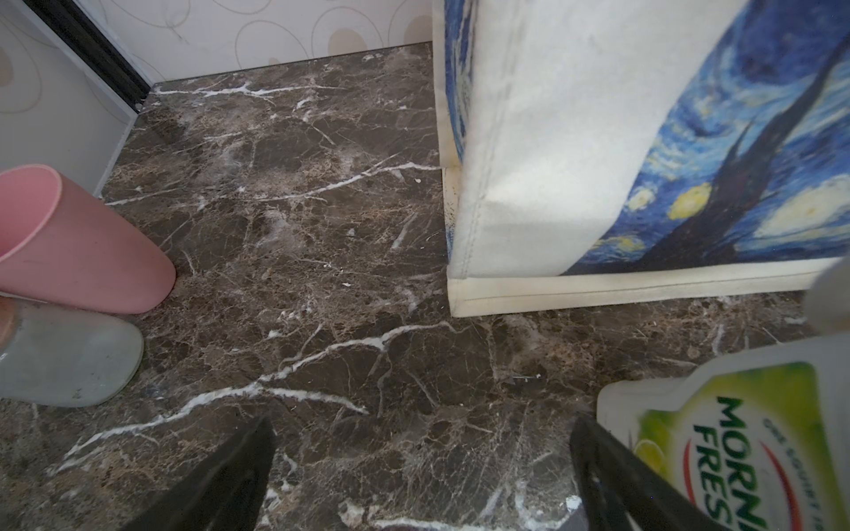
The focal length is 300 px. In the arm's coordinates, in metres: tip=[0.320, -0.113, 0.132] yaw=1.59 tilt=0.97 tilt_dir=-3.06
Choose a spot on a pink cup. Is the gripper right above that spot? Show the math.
Pink cup: pixel (78, 259)
Where the gripper would land: (436, 435)
Offset right in the image ≈ -0.231 m
Offset up in the image ≈ 0.095 m
Image right, in the arm's axes = (cos(yaw), sin(yaw)) = (cos(1.59), sin(1.59)) = (-0.019, 1.000)
Image up, in the arm's axes = (-sin(yaw), cos(yaw)) = (-1.000, -0.019)
Move = offset right × image right + offset up × image up = -0.231 × (-0.019, 1.000) + 0.095 × (-1.000, -0.019) = (-0.091, -0.233) m
New position = tip + move = (0.320, -0.113) + (-0.091, -0.233) = (0.229, -0.346) m
Distance to move = √((-0.091)² + (-0.233)²) = 0.250 m
Lined up (within 0.02 m)? 0.250 ≥ 0.02, so no
